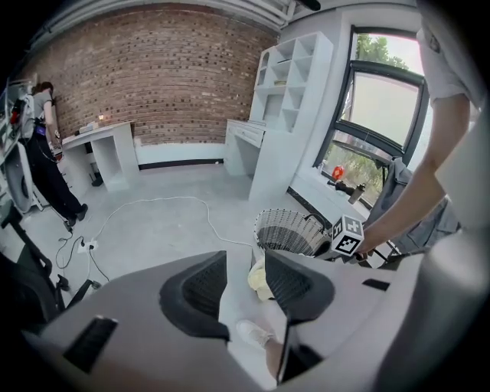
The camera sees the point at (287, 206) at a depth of 135.2 centimeters.
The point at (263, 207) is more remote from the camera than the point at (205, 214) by 23.4 centimeters.
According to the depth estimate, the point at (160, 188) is 117.1 centimeters from the camera.
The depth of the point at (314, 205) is 124.2 centimeters.
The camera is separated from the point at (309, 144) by 117.6 centimeters.
